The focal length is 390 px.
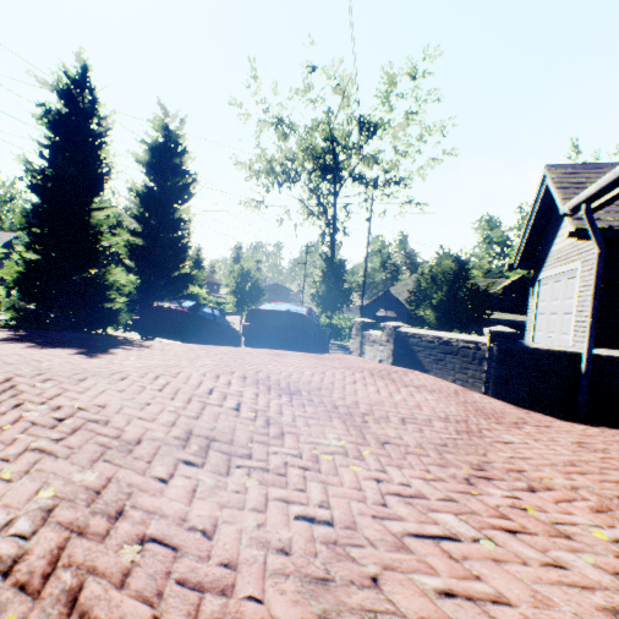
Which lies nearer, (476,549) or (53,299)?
(476,549)

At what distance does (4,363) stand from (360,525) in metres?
5.05

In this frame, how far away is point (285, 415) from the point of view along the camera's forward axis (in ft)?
13.9

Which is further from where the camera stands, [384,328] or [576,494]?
[384,328]

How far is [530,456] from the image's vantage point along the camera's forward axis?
4112 mm

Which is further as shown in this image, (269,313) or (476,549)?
(269,313)

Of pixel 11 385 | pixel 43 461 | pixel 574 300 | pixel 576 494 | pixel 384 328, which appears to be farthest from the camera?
pixel 574 300

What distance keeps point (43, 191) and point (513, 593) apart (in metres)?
16.5

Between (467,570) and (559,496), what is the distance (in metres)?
1.60

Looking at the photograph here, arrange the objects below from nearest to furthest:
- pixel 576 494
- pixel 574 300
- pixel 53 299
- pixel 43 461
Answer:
pixel 43 461
pixel 576 494
pixel 574 300
pixel 53 299

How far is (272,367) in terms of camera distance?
6670 mm

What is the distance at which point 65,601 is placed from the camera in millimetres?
1509

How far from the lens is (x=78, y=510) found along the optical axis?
2.09 meters

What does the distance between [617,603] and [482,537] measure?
638 millimetres

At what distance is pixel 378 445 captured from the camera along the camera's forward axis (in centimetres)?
378

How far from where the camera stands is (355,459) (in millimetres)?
3384

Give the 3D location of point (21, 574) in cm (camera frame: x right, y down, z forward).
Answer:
(-127, 117, 160)

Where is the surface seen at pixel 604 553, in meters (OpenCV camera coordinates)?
(1.78, 1.49, 2.50)

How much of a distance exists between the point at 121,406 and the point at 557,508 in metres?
3.84

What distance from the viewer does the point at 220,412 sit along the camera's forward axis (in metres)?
4.01

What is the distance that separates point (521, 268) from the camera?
14.0 meters

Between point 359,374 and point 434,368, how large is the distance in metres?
1.74

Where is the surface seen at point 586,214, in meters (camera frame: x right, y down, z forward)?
(4.15, -1.42, 6.32)
